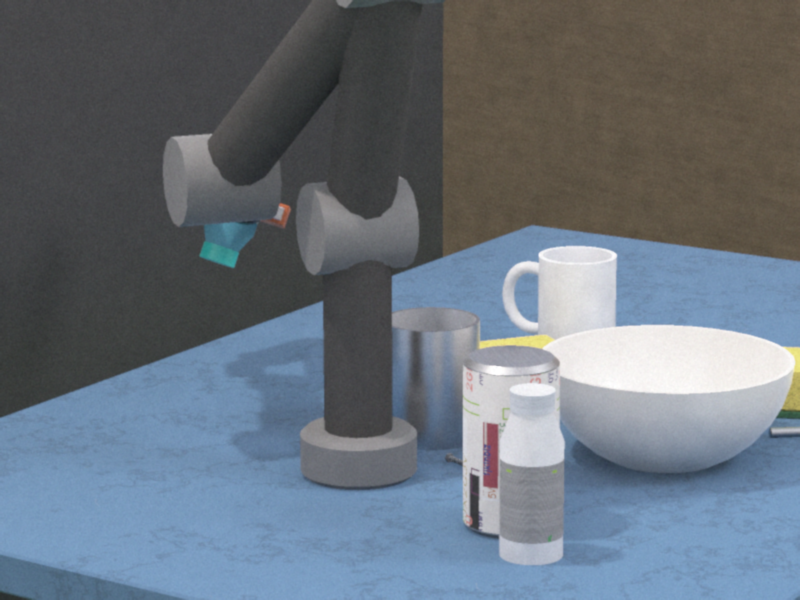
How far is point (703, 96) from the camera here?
5471 mm

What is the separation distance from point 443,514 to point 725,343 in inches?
12.21

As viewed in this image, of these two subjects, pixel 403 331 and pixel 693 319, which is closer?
pixel 403 331

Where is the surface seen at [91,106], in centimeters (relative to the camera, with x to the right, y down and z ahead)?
(-27.0, -16.9, 234.0)

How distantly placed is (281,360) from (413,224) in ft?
1.309

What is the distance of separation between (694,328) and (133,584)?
1.784 feet

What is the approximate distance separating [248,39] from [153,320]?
285 mm

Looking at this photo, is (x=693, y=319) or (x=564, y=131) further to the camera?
(x=564, y=131)

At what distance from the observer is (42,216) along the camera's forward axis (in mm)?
2305

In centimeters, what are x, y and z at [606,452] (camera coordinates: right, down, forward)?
(15.1, 11.2, 195.8)

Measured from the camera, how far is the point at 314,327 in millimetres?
2382

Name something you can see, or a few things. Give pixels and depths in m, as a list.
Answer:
- mug (432, 371): 2.012 m

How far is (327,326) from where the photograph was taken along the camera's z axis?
1932mm

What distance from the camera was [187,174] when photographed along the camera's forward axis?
1921 mm

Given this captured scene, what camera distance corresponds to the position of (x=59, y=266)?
2333mm

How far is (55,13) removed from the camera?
2284mm

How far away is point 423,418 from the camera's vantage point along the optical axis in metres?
2.021

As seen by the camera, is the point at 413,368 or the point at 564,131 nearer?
the point at 413,368
